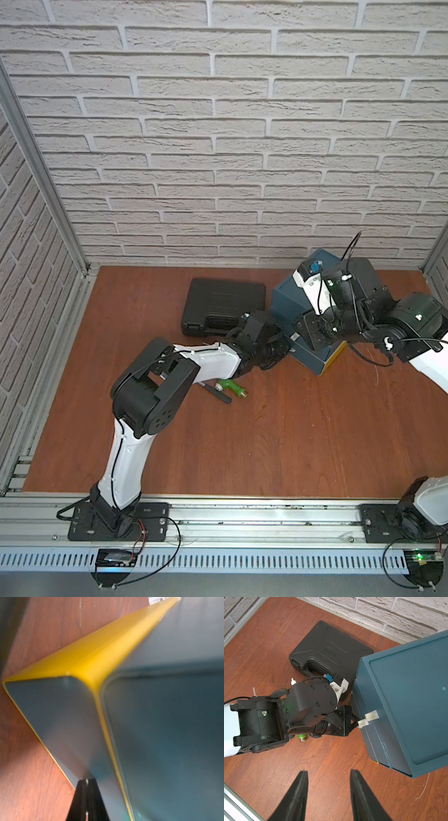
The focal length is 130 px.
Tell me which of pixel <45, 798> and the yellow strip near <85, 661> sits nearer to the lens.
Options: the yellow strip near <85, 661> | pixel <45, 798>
the yellow strip near <85, 661>
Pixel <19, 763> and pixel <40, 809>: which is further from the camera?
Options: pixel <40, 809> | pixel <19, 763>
pixel <40, 809>
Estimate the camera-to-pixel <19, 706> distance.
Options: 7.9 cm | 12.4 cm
7.9 cm
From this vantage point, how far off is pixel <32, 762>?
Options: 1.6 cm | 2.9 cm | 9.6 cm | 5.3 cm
9.6 cm
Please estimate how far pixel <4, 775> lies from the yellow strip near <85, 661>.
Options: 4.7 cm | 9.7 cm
9.7 cm
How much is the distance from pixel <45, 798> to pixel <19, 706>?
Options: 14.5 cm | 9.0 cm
9.0 cm
